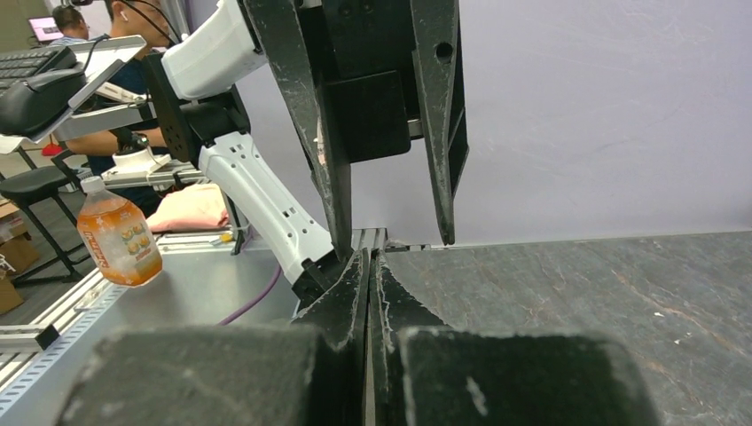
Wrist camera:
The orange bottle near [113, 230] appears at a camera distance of 63.3 cm.
